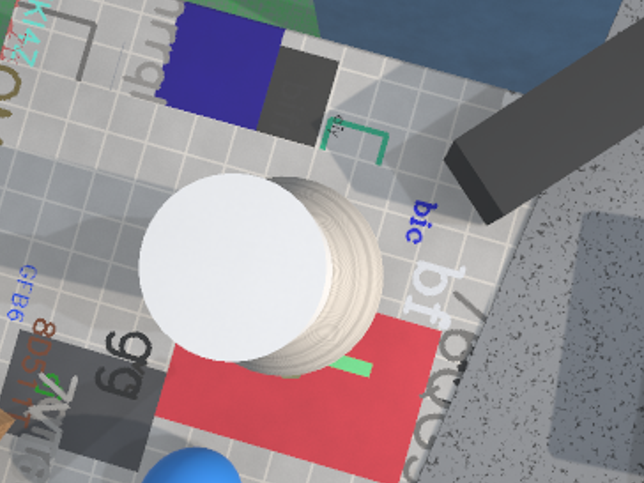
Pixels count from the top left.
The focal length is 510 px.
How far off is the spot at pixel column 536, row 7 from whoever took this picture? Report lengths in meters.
0.671
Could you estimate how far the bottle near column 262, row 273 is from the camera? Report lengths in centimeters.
8.2
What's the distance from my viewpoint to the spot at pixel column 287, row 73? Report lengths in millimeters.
249
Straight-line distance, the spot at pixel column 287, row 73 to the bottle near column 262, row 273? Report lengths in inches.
7.4
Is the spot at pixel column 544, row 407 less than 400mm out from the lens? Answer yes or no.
Yes.
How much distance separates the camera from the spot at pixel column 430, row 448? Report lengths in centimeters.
22.5
